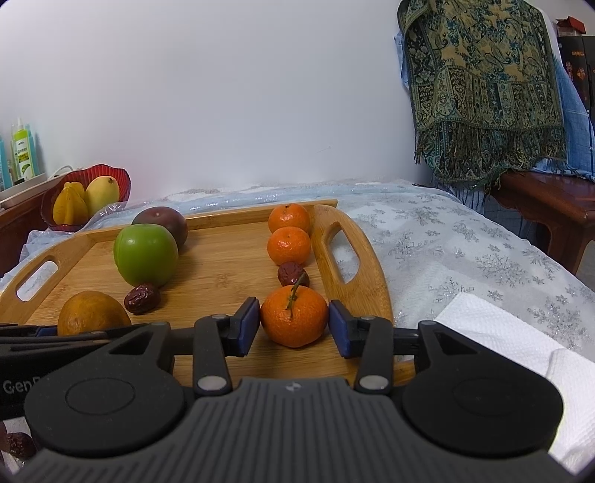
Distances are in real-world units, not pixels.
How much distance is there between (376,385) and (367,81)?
711 mm

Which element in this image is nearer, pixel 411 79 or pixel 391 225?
pixel 391 225

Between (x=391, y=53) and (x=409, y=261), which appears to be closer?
(x=409, y=261)

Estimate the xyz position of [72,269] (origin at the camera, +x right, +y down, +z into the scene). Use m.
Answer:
(-0.276, 0.040, 0.260)

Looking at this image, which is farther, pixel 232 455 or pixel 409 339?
pixel 409 339

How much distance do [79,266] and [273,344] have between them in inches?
10.91

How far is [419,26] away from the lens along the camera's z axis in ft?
1.628

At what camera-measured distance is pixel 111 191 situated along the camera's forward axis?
1.409 feet

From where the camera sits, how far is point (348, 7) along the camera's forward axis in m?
0.513

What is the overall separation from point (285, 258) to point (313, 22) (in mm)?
628

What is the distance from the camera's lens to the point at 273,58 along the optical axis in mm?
568

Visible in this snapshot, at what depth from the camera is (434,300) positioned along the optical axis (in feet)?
0.626

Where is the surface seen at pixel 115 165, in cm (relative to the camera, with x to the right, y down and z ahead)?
(-49.6, -19.8, 63.5)

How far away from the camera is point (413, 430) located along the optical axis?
1.63 inches

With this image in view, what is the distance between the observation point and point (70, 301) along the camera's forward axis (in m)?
0.121

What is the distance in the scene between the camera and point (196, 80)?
1.883ft

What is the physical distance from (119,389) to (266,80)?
68.3 cm
